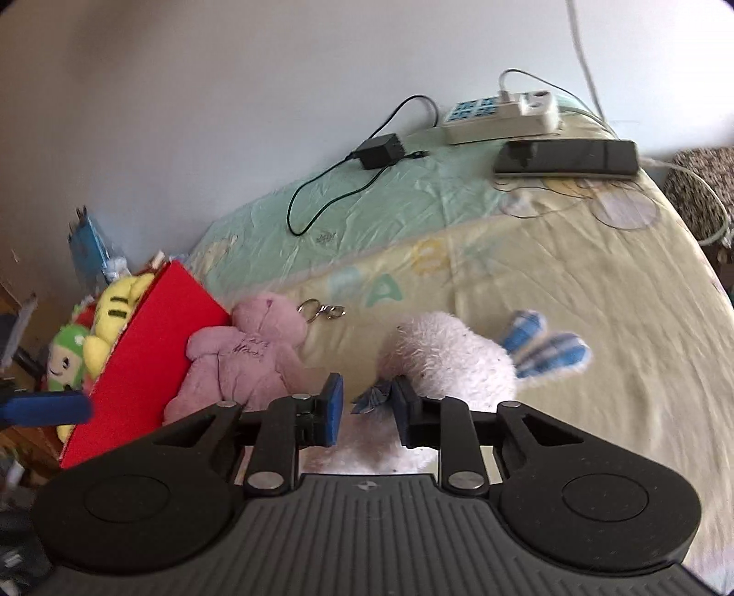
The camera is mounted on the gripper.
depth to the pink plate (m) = No pink plate in view.
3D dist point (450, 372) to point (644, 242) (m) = 0.212
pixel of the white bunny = (450, 358)
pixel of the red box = (152, 349)
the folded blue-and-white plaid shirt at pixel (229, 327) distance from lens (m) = Not in frame.
